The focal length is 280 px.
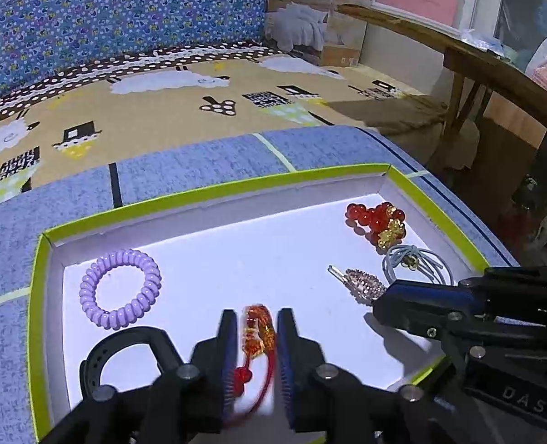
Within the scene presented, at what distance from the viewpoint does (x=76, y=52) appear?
755 mm

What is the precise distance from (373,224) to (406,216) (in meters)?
0.06

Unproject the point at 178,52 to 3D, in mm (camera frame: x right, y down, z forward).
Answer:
(-380, -720, 968)

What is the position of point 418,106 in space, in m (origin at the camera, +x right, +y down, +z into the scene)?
(0.468, -0.380, 0.761)

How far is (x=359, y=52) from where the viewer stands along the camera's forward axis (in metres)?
1.12

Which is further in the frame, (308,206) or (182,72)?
(182,72)

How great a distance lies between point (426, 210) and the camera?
21.0cm

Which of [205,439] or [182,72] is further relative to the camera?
[182,72]

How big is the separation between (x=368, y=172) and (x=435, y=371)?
0.544 feet

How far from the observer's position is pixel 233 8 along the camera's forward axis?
1.02 m

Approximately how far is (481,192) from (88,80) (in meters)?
1.55

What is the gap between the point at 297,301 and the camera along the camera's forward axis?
0.16m

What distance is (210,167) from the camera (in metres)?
0.24

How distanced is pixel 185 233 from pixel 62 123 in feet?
1.80

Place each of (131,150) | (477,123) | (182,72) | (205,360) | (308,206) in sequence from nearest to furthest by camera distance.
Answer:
(205,360) → (308,206) → (131,150) → (182,72) → (477,123)

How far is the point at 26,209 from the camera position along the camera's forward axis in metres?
0.18

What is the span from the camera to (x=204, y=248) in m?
0.18
